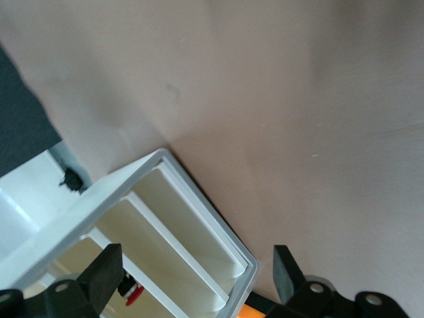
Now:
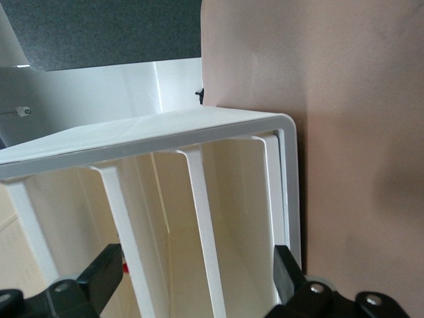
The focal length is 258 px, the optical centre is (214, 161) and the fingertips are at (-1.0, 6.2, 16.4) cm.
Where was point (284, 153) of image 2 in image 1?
[174, 168]
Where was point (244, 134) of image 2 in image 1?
[146, 171]
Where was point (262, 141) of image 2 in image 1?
[158, 168]
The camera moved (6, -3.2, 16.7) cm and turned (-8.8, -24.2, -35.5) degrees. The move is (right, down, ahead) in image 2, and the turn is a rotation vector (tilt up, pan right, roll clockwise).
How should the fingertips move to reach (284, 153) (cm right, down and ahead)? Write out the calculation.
Match in image 1: (174, 168)
Lens distortion: small, but the point shifts too little to triangulate reliably
Depth by eye ≈ 21.9 cm
Right of the camera = (x - centre x) · depth / focal length = (284 - 214) · 21.9 / 258 = 5.9 cm
Down from the camera = (y - centre y) · depth / focal length = (153 - 161) · 21.9 / 258 = -0.7 cm
Offset = (right, down, depth) - fingertips = (5.9, -0.7, 21.9) - (-1.0, 6.2, 16.4) = (6.9, -6.9, 5.5) cm
Between the fingers? no
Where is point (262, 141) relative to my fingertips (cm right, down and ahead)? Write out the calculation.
Match in image 1: (158, 168)
Lens distortion: small
Corrected for the turn = (158, 168) rotated by (8.8, 24.2, 35.5) degrees = (281, 129)
Parallax in x = 281 - 262 = 19 px
Pixels from centre = 281 - 214 = 67 px
Depth = (focal length · move right - pixels from centre · move ahead) / parallax = (258 · 6 - 67 · 16.7) / 19 = (1548 - 1118.9) / 19 = 429.1 / 19 = 22.6 cm
Right of the camera = (x - centre x) · depth / focal length = (262 - 214) · 22.6 / 258 = 4.2 cm
Down from the camera = (y - centre y) · depth / focal length = (141 - 161) · 22.6 / 258 = -1.8 cm
Offset = (right, down, depth) - fingertips = (4.2, -1.8, 22.6) - (-1.0, 6.2, 16.4) = (5.2, -8.0, 6.2) cm
Between the fingers? no
